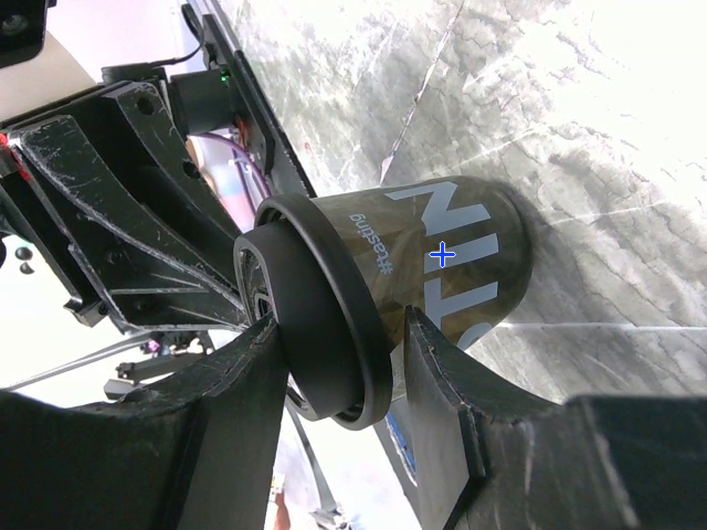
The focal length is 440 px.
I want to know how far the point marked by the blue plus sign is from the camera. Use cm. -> 14.5 centimetres
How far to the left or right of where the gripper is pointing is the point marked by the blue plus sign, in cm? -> 3.2 centimetres to the right
